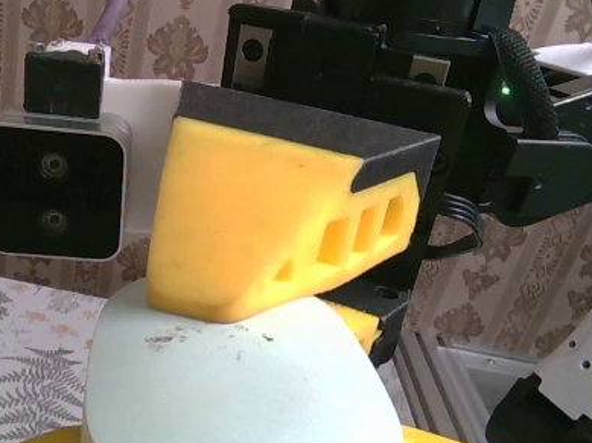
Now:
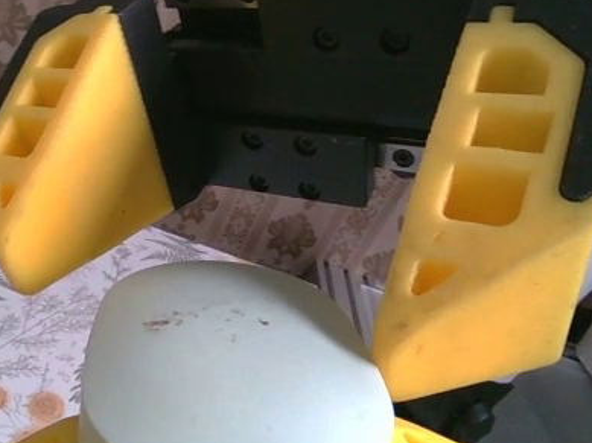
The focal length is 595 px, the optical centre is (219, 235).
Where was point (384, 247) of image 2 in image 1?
[453, 304]
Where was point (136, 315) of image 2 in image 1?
moved
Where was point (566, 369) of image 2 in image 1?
out of view
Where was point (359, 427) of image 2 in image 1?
on the gripper
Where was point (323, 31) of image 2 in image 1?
moved
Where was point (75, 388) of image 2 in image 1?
out of view
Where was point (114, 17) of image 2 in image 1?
moved
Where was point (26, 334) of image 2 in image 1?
out of view
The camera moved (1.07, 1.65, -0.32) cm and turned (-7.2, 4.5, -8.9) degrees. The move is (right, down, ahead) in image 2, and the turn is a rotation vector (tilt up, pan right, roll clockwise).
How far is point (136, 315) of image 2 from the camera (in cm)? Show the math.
Same point in image 1: it moved, so can't triangulate
Depth by eye ≈ 8.0 cm
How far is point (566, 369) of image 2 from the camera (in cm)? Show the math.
Same point in image 1: out of view, so can't triangulate
Depth by eye ≈ 81.7 cm
